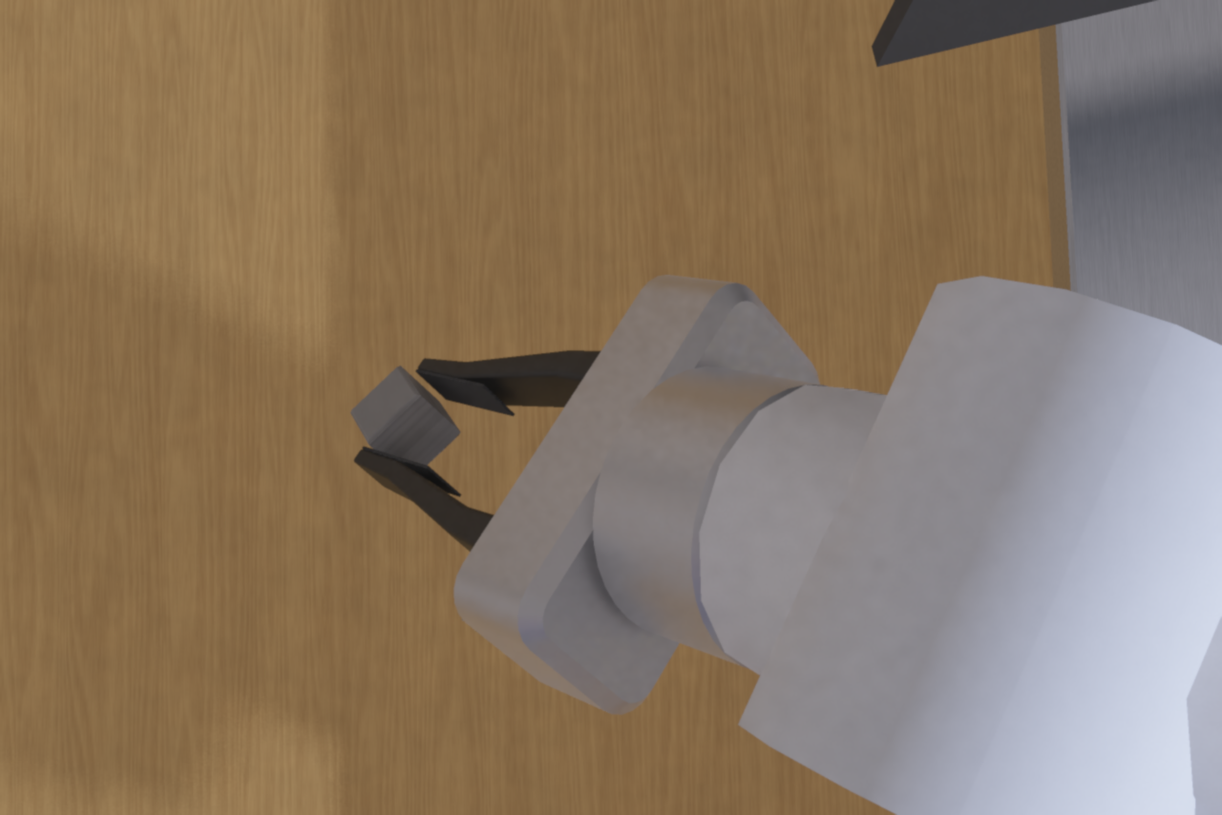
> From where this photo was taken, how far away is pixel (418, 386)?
20.8 inches
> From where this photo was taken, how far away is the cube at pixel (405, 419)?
20.3 inches
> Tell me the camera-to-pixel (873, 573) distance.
12.3 inches
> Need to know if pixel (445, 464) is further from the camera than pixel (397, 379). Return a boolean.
true
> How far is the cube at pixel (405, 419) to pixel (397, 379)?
0.7 inches
